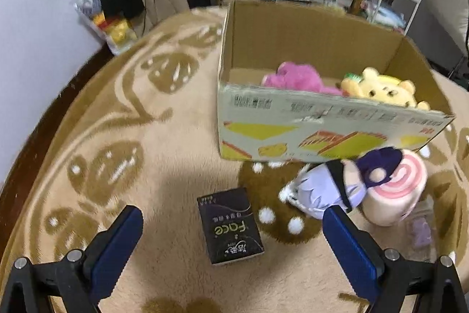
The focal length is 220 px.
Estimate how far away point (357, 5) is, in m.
0.795
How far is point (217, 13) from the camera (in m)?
0.469
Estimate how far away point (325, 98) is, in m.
0.141
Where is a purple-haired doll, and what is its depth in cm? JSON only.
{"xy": [341, 187], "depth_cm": 16.7}
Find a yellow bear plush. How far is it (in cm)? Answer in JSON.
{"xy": [386, 88], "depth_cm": 19.9}
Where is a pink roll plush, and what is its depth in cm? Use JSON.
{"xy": [398, 198], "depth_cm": 16.3}
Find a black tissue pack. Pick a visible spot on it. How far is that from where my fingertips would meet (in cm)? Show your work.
Where the fingertips would meet: at (232, 202), depth ~ 13.1 cm
Black tissue pack: at (230, 231), depth ~ 18.2 cm
Ahead = object depth - fingertip depth = 18.2 - 13.1 = 5.1 cm
Right of the fingertips ~ -0.2 cm
Down from the fingertips ~ 4.0 cm
Distance = sqrt(ahead**2 + right**2 + down**2) = sqrt(5.1**2 + (-0.2)**2 + 4.0**2) = 6.5 cm
